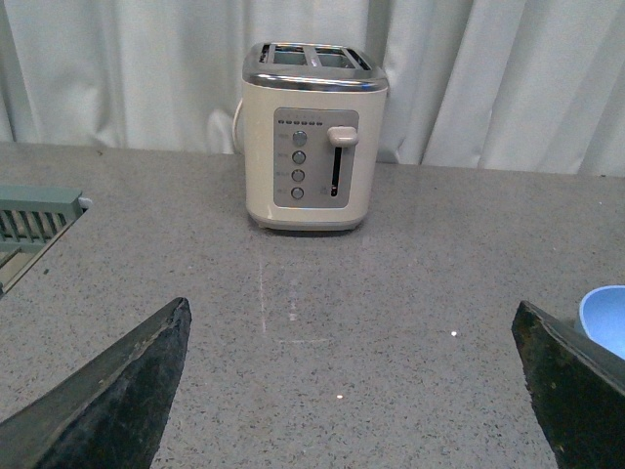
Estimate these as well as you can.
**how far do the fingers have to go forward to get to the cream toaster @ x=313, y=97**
Around 12.8 in forward.

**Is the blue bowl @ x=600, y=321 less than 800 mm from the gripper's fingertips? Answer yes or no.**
Yes.

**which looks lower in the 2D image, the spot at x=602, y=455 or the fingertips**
The spot at x=602, y=455 is lower in the 2D image.

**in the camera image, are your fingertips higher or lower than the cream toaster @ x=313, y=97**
In the camera image, the fingertips appear lower than the cream toaster @ x=313, y=97.

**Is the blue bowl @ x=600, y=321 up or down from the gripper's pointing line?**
It's down in the gripper's frame.

